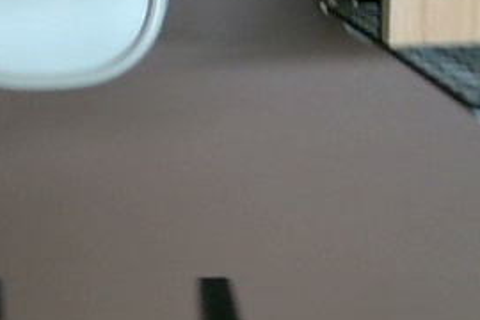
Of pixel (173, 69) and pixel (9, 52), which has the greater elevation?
Pixel (9, 52)
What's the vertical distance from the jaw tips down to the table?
0.352 meters
